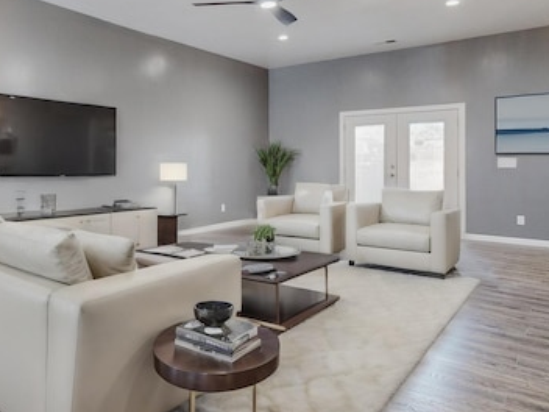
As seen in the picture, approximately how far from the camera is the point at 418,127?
706 cm

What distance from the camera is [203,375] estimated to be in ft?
4.92

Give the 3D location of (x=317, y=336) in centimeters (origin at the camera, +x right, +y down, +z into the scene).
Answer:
(26, 82, 303)

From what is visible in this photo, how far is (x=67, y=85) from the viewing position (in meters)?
4.94

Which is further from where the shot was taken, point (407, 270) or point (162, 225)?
point (162, 225)

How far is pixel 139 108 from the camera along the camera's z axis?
19.3 ft

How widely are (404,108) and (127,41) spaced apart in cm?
429

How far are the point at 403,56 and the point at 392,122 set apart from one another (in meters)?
1.03

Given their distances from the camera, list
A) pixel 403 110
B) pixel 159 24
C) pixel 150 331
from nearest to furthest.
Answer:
pixel 150 331 < pixel 159 24 < pixel 403 110

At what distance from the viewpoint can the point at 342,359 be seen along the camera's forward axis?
2.69 m

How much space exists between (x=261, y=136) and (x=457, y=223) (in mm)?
4302

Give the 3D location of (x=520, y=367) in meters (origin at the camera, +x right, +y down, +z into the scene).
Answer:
(1.32, 0.86, 2.70)

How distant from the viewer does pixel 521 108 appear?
6.28 metres

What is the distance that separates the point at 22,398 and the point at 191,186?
17.1ft

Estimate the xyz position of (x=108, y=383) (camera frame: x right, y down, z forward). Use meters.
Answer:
(-0.61, 0.64, 1.66)

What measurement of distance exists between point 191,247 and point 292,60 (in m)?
5.04

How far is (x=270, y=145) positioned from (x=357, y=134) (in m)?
1.61

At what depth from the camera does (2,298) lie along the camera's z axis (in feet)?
5.87

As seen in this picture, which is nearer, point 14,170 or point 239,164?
point 14,170

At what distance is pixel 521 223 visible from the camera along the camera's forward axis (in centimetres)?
643

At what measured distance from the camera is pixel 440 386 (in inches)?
97.1

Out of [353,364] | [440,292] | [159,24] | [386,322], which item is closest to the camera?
[353,364]
